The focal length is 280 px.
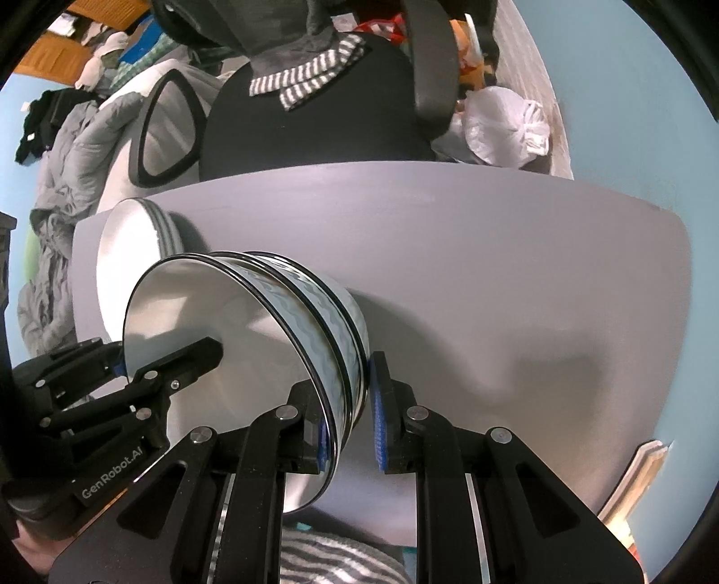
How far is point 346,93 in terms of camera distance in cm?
39.8

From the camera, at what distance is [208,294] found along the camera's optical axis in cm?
12.5

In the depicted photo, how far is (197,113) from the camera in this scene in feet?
1.571

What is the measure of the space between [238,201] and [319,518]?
334mm

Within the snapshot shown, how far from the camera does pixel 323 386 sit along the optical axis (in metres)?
0.081

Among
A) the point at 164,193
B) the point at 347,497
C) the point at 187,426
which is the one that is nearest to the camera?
the point at 187,426

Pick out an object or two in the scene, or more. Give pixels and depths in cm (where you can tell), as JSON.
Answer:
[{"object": "white plastic bag", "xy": [508, 126], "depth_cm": 41.0}, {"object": "striped towel", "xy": [323, 557]}]

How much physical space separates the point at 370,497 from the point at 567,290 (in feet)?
0.794

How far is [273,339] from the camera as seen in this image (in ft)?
0.434

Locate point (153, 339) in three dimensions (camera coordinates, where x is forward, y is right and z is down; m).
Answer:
(0.112, -0.097, 0.024)

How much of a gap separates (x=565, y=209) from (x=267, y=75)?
1.856 feet

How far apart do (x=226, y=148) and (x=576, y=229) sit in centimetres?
58.1

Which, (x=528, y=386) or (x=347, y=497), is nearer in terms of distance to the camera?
(x=528, y=386)

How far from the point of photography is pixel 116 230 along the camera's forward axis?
235 mm

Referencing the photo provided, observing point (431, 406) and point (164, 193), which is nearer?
point (431, 406)

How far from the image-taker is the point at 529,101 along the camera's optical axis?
0.356 meters

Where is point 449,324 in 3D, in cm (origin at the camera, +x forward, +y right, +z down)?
(17.9, 6.9, 2.2)

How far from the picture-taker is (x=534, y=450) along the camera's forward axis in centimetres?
16.5
